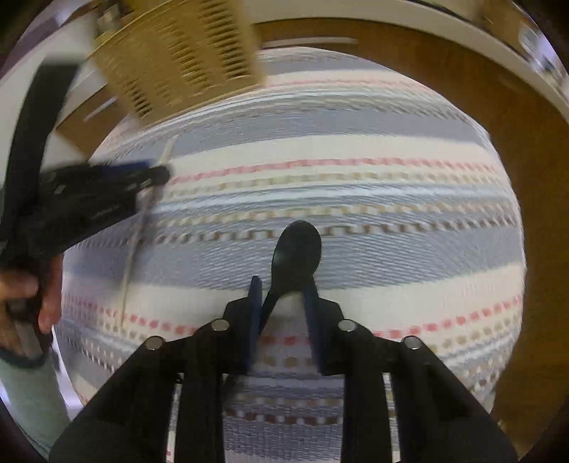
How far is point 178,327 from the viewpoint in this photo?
0.139 m

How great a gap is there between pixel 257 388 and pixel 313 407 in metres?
0.039

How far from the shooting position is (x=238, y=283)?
5.69 inches

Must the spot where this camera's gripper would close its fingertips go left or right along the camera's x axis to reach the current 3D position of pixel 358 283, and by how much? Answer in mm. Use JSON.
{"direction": "right", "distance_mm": 47}

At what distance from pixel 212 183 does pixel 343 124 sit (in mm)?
130

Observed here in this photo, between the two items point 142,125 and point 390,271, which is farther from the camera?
point 142,125

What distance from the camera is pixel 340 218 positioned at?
14.9 cm

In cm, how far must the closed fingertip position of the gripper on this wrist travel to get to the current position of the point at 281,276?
1.9

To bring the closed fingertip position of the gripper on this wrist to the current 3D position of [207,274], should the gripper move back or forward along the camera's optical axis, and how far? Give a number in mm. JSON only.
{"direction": "forward", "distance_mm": 21}

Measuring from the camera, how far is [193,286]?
14.9cm

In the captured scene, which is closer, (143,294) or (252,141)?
(143,294)

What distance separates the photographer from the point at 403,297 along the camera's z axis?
0.403 feet

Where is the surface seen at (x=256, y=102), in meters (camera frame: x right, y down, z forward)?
(-0.030, -0.144, 0.212)

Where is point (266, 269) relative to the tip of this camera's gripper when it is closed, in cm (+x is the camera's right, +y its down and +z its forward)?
(-1.3, -1.1, 1.6)

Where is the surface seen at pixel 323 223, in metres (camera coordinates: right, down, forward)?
(0.028, -0.006, 0.150)

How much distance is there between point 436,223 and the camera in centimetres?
13.5

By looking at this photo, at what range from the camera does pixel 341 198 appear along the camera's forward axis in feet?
0.505

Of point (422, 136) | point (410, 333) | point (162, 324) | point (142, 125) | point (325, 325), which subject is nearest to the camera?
point (325, 325)

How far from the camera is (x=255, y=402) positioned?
0.365ft

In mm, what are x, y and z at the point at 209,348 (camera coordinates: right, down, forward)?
(-25, 39, 63)

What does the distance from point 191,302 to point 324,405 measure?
0.118m

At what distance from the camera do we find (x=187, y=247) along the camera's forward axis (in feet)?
0.529

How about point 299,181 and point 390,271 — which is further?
point 299,181

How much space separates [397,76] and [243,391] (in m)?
0.362

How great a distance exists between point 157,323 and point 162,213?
98mm

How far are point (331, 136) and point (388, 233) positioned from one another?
0.317 ft

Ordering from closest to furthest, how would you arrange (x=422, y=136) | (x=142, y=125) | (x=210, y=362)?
(x=210, y=362) < (x=422, y=136) < (x=142, y=125)
